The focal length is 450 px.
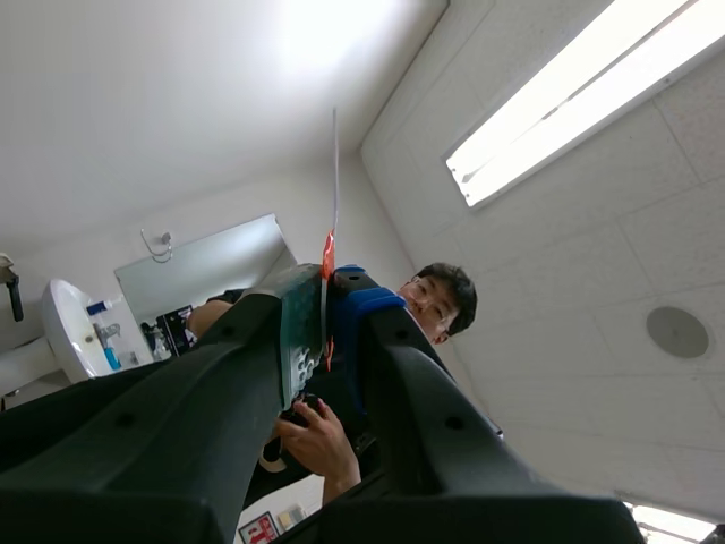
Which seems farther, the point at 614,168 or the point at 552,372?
the point at 552,372

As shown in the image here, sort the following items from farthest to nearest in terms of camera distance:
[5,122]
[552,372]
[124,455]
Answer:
[552,372], [5,122], [124,455]

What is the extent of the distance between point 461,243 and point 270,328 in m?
2.13

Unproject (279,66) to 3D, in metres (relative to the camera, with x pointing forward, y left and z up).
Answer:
(1.600, 0.328, 0.738)

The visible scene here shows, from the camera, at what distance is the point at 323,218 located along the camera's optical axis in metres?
2.57

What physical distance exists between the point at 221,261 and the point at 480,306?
147.7 centimetres

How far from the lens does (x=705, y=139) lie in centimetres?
111.1

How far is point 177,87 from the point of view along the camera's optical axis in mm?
1474

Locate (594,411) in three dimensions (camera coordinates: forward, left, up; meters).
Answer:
(1.850, -0.946, -0.601)

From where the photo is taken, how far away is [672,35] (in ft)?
3.52

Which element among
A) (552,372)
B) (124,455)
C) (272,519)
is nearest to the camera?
(124,455)

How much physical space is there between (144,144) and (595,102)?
5.213 feet

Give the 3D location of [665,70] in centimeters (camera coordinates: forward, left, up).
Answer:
(111.5, -75.5, 50.7)

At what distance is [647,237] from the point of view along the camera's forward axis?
134.8 centimetres

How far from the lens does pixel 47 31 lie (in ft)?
3.56

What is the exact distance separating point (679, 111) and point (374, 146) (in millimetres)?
1571

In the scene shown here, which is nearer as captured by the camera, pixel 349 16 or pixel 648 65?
pixel 648 65

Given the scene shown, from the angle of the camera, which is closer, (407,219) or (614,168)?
(614,168)

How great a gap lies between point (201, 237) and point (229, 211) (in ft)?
0.68

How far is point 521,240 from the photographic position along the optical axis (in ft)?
5.94

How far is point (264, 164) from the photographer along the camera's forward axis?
2298mm

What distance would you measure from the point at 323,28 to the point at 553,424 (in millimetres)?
1977

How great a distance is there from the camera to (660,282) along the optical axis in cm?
137.1
